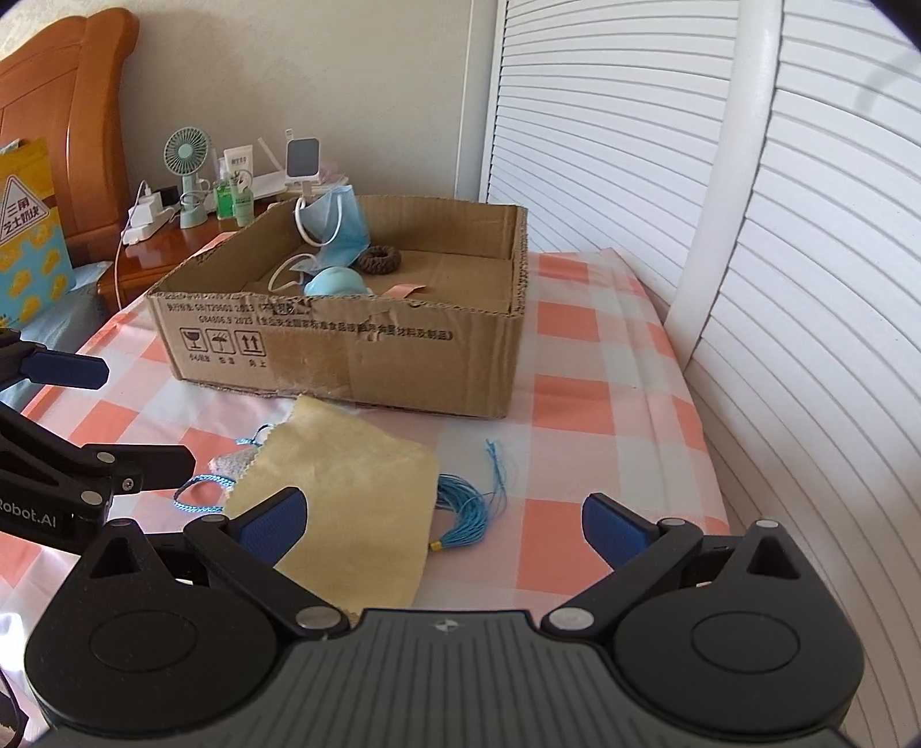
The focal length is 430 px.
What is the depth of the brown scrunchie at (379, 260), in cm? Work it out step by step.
Real size ≈ 4.2 cm
Opposite edges: (356, 260), (400, 260)
Apparent size = 400 - 356 = 44 px
Depth = focal length · real size / apparent size = 430 · 4.2 / 44 = 41.0 cm
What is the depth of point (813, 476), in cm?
23.2
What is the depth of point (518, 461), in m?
0.24
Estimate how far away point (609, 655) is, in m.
0.05
